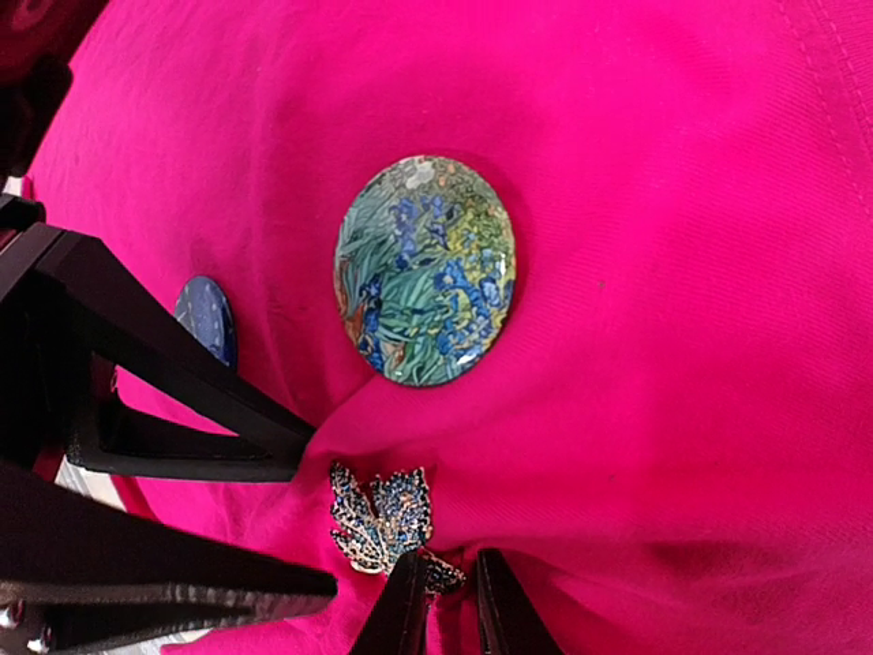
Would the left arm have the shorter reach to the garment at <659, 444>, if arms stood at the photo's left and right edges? no
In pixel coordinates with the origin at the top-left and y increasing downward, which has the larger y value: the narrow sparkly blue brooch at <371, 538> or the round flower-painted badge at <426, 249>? the narrow sparkly blue brooch
